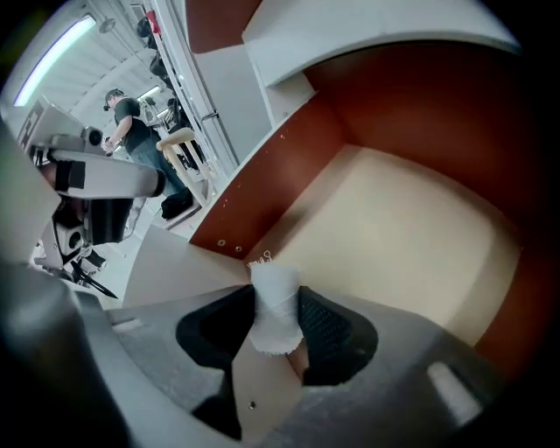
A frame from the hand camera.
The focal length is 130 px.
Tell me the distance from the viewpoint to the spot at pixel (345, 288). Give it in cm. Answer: Roughly 13.0 cm.
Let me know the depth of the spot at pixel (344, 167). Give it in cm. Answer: 17.6 cm.
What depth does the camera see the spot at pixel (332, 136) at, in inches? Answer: I'd estimate 6.8 in.
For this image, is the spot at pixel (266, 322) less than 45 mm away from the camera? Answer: No.
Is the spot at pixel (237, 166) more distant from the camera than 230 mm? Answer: Yes.
